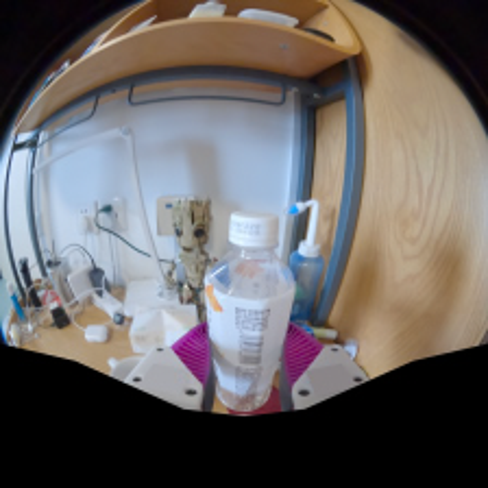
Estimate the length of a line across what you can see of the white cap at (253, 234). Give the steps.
Real size ~ 1.6 cm
Opposite edges: (253, 214), (253, 247)
Size in the image = 247 - 214 = 33 px
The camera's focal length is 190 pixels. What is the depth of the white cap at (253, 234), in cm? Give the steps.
Depth = focal length * real size / size in the image = 190 * 1.6 / 33 = 9.2 cm
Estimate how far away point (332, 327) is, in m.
0.34
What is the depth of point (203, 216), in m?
0.29
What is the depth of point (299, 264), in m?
0.32
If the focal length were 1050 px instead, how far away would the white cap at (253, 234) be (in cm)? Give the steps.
Depth = focal length * real size / size in the image = 1050 * 1.6 / 33 = 50.9 cm
